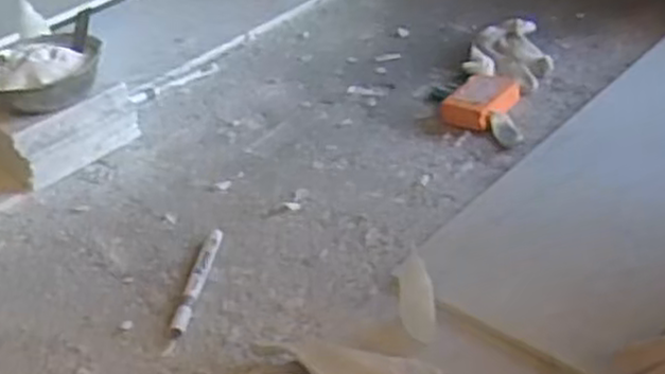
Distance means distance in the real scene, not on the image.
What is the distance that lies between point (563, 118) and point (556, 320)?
13.65 inches

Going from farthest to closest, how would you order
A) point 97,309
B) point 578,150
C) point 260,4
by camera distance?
point 260,4, point 578,150, point 97,309

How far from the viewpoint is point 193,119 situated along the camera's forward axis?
1.044 meters

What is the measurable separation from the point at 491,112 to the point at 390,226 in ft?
0.690

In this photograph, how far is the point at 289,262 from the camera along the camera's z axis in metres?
0.797

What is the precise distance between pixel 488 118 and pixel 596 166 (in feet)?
0.460

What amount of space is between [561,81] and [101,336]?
63.7cm

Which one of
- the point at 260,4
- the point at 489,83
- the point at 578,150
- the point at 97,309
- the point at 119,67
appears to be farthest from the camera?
the point at 260,4

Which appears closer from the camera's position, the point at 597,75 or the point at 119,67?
the point at 597,75

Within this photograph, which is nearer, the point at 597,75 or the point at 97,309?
the point at 97,309

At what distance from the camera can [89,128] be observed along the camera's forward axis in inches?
37.38

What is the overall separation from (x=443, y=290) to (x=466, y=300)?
0.072ft

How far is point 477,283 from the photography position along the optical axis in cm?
70.4

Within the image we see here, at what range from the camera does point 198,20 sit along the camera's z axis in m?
1.259

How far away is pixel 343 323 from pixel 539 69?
1.578 ft

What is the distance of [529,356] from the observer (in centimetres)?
65.0

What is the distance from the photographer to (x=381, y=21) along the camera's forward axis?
48.06 inches

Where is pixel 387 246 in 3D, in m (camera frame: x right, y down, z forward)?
(0.055, 0.059, 0.803)

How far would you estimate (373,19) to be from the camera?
122.6 centimetres

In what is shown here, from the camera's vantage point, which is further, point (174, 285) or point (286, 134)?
point (286, 134)

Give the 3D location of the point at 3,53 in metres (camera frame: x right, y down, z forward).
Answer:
(-0.384, -0.156, 0.944)

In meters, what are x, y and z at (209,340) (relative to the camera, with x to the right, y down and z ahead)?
(-0.111, 0.139, 0.725)

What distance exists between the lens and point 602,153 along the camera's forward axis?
879 mm
